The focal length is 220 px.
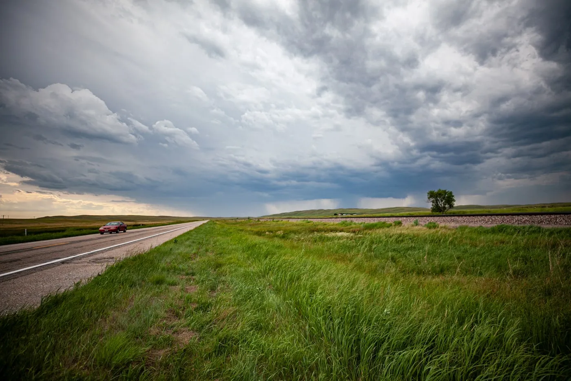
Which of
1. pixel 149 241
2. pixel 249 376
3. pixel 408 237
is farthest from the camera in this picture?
pixel 149 241

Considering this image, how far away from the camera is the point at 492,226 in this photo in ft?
55.3

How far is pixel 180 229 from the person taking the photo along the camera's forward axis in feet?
120

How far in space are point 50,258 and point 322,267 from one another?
11956mm

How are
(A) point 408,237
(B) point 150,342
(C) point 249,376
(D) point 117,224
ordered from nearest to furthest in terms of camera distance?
(C) point 249,376 < (B) point 150,342 < (A) point 408,237 < (D) point 117,224

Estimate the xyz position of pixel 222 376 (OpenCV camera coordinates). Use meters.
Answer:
(-0.70, 2.05, 2.41)

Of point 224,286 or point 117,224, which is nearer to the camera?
point 224,286

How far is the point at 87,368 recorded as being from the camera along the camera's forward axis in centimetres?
238

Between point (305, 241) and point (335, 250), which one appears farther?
point (305, 241)

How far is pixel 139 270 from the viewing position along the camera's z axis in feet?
21.6

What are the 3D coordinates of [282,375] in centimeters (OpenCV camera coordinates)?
(-4, 207, 246)

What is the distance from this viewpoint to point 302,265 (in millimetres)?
6410

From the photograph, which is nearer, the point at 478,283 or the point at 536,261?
the point at 478,283

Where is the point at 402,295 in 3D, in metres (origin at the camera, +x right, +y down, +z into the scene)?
(2.32, 2.06, 4.32)

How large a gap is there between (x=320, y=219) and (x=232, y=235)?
3569cm

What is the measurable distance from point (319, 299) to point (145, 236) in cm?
2449

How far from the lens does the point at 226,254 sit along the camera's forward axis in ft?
31.8

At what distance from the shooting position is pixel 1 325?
9.66 feet

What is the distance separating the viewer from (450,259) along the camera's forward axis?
27.5 feet

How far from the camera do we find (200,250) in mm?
11289

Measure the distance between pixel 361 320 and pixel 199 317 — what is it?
8.52 feet

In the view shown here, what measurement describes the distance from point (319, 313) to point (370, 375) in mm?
1192

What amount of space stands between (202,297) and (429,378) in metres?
3.89
